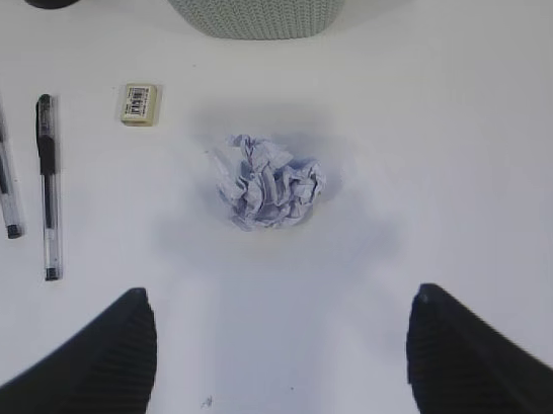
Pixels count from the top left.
The range from the camera to point (403, 210) is 14 inches.
Measured from the camera, point (279, 105) is 15 inches away.
Judging by eye, point (236, 44) is 16 inches from the camera.
The distance separating point (403, 210) and point (244, 313) is roughly 5 inches.
Point (287, 251) is at a depth of 14 inches.
